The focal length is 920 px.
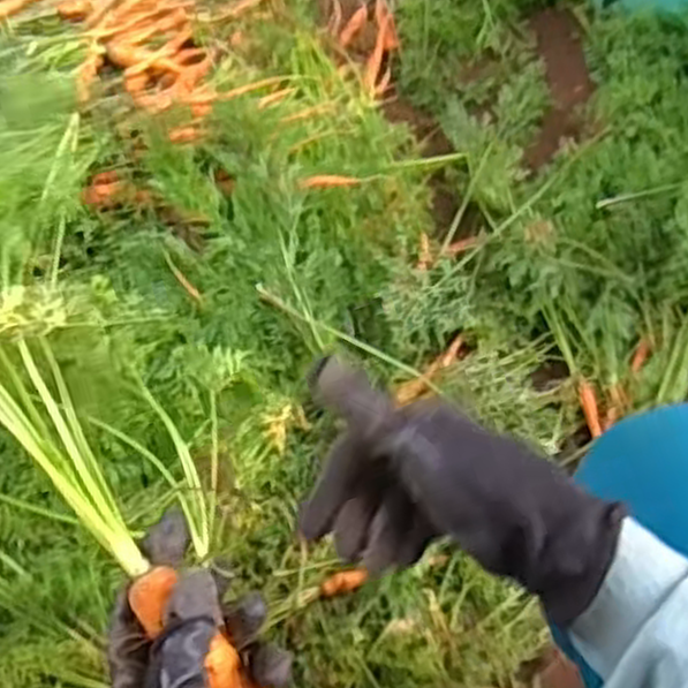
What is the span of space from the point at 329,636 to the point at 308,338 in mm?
248

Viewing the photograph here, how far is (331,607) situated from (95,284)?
0.32m

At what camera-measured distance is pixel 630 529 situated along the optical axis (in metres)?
0.40

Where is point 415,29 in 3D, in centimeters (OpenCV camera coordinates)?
(8.3, -36.0, 107.5)

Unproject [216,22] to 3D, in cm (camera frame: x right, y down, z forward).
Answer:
(-14.1, -35.4, 104.4)

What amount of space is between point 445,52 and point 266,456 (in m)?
0.55

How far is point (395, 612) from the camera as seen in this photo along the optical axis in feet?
2.47

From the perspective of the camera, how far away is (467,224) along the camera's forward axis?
3.111 feet

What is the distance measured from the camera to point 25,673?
62.4cm

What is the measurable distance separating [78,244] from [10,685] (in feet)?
1.18

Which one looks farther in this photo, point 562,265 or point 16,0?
point 16,0

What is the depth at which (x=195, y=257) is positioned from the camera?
0.76 m

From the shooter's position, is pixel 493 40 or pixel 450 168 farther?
pixel 493 40

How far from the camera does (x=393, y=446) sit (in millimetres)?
412

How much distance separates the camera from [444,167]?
976 mm

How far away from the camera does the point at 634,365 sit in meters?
0.82

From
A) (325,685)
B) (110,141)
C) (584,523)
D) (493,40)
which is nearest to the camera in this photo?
(584,523)

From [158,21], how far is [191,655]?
0.81m

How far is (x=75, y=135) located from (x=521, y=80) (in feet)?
1.60

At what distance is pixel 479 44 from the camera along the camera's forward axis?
1074mm

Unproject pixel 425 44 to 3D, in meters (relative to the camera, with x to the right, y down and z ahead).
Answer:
(0.094, -0.341, 1.069)

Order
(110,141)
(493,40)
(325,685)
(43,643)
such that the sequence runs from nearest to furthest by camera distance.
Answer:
(43,643), (325,685), (110,141), (493,40)

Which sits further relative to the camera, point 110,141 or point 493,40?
point 493,40
